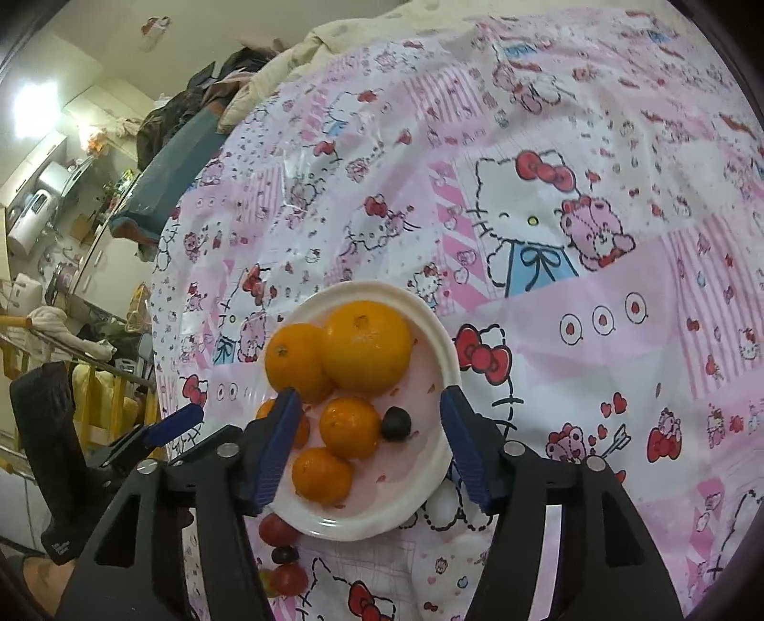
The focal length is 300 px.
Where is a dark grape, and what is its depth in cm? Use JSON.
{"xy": [396, 423], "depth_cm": 18.0}
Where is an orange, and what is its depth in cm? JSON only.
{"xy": [367, 339], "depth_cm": 18.1}
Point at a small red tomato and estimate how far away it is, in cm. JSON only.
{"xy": [277, 533], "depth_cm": 17.9}
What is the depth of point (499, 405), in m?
0.151
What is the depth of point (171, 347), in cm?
41.2
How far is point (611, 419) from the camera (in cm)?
11.1
